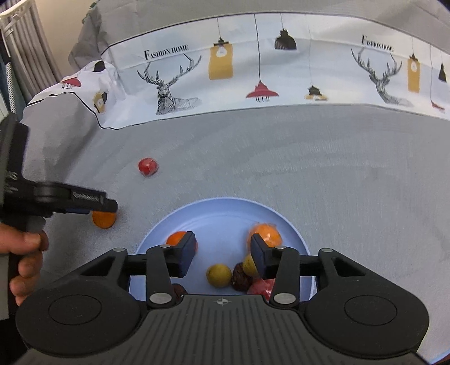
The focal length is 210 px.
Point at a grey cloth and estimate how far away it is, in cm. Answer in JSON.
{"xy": [309, 157], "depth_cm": 32.2}
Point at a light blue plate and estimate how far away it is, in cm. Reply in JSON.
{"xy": [225, 208], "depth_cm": 26.6}
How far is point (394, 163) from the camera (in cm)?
28.2
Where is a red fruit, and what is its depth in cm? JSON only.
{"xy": [148, 166], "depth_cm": 34.3}
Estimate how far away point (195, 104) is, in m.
0.50
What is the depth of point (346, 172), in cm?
29.1
